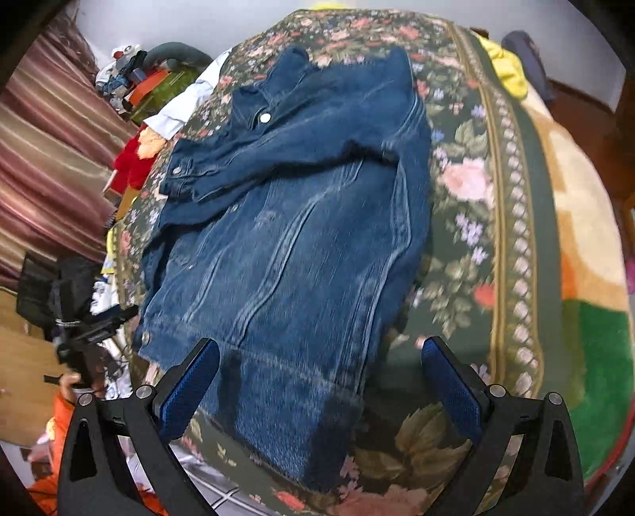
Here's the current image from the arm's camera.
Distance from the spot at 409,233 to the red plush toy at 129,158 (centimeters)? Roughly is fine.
82cm

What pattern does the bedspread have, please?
Floral, with pink flowers and leaves

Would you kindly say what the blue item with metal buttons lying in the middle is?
A denim jacket

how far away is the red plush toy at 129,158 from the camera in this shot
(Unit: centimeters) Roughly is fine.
53cm

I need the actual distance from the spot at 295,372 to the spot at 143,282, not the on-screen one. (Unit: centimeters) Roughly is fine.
42cm

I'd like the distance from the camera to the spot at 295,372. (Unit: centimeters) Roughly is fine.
11cm

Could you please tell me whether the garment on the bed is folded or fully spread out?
Partly folded

